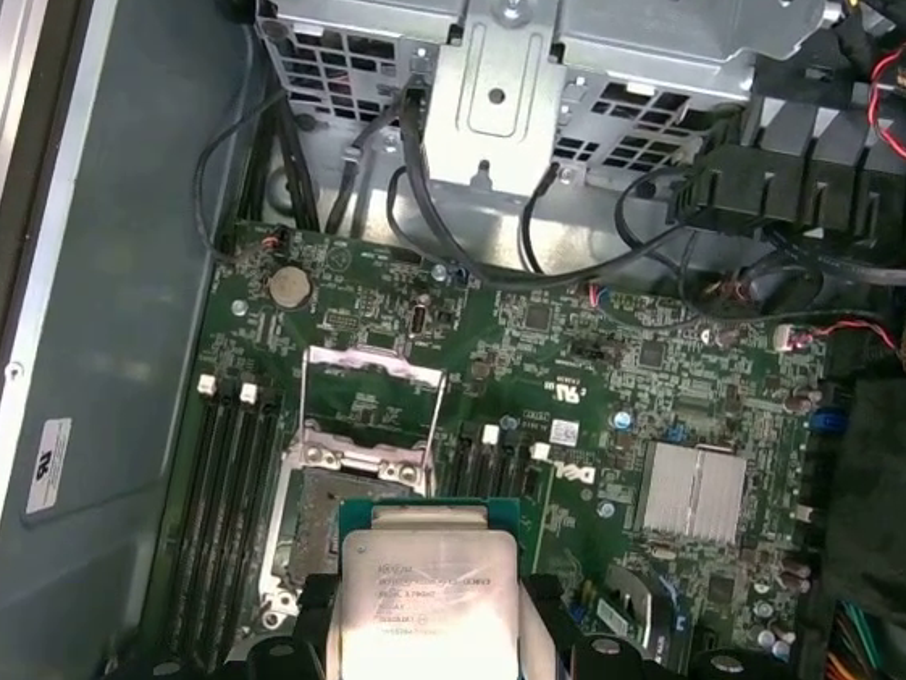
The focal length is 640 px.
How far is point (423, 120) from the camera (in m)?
0.247
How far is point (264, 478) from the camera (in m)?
0.313
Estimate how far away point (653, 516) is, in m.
0.299
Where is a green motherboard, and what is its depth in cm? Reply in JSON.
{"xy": [648, 444], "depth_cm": 30.9}
